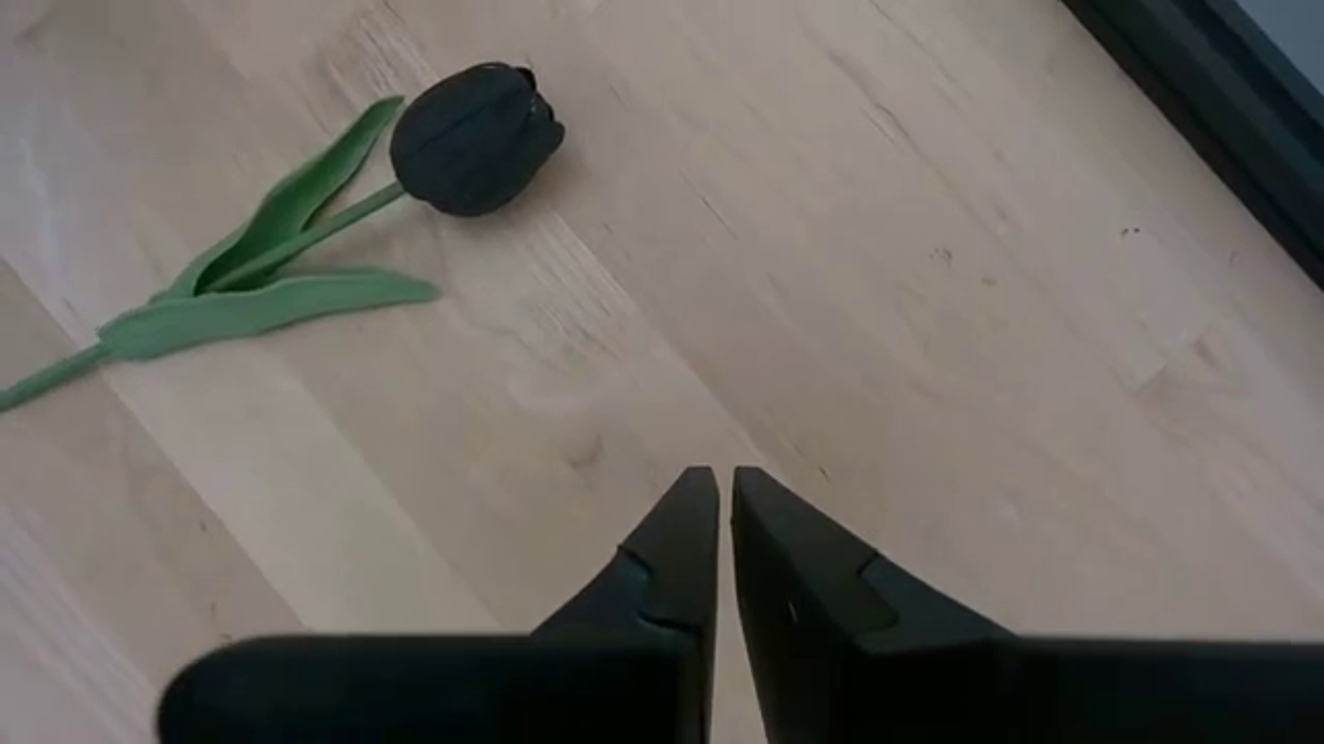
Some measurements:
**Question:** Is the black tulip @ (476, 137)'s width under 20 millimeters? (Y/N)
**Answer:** N

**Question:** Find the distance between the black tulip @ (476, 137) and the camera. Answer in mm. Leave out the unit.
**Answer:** 171

